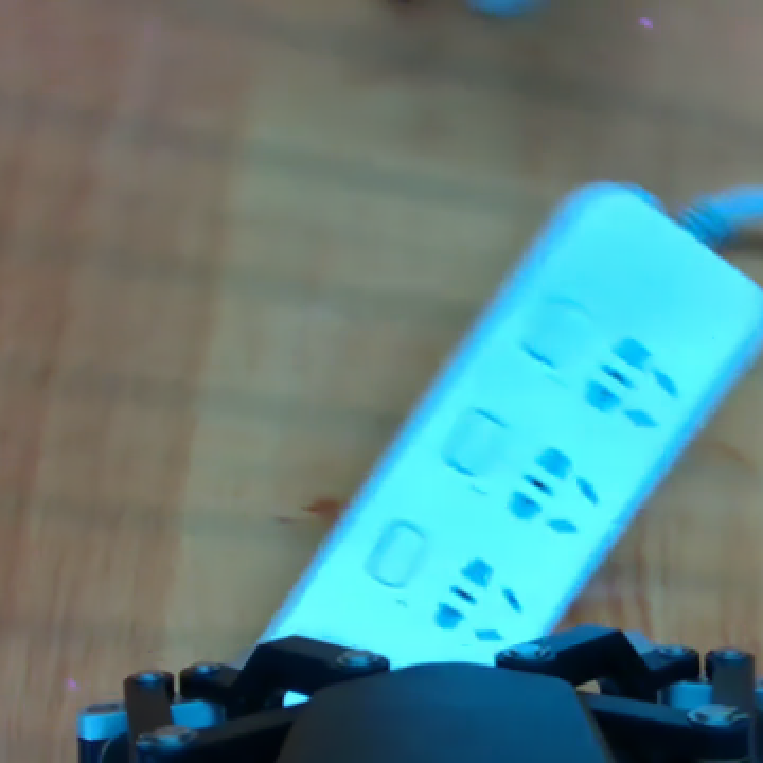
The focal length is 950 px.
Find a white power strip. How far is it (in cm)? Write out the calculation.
Position in the image: (622, 331)
Endpoints: (426, 396), (616, 538)
Size in the image = √((616 - 426)² + (538 - 396)²) = 237 px
Physical size ≈ 7.6 cm
Distance = focal length · physical size / size in the image = 950 · 7.6 / 237 = 30.5 cm
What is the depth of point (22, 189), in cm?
30.1
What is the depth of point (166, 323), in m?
0.311
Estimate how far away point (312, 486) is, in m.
0.322
